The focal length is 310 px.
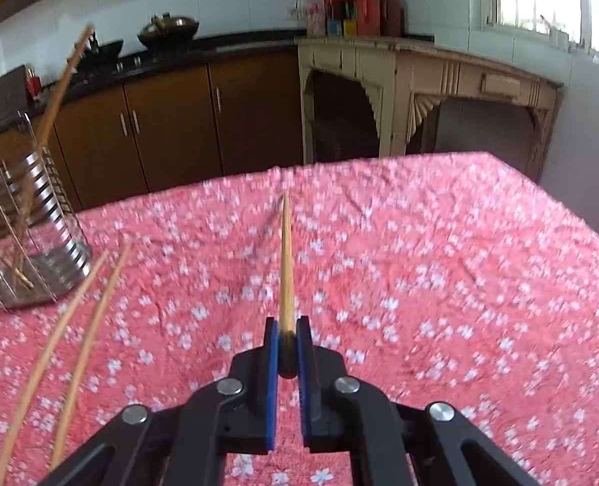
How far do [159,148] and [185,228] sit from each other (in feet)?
3.73

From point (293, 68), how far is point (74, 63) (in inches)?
49.38

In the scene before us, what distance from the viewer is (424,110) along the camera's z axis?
0.65 meters

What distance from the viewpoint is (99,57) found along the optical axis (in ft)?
3.32

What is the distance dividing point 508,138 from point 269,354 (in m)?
1.45

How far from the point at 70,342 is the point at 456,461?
25.7cm

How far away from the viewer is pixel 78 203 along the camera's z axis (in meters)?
1.22

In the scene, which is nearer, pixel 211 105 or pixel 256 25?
pixel 211 105

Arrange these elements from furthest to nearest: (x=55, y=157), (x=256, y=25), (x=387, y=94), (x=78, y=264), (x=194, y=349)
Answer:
(x=256, y=25) > (x=55, y=157) > (x=387, y=94) > (x=78, y=264) > (x=194, y=349)

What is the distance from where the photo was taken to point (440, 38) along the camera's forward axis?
4.000ft

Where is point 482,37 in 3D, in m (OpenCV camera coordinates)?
(0.840, -0.937, 0.975)

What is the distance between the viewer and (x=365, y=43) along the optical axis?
0.62 m

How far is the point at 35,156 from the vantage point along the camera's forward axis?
6.48 inches

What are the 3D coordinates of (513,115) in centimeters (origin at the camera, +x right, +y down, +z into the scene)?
(91.6, -54.7, 98.9)

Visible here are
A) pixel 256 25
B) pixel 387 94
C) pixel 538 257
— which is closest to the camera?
pixel 538 257

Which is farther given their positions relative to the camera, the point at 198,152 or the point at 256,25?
the point at 256,25

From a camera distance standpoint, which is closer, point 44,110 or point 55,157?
point 44,110

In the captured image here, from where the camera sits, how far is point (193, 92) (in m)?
1.14

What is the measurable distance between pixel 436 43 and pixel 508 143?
26.57 inches

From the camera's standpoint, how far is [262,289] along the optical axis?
23.5cm

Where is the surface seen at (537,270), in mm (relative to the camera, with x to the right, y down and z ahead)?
(241, 26, 241)

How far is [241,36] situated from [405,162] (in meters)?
1.59

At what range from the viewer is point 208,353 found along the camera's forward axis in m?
0.19
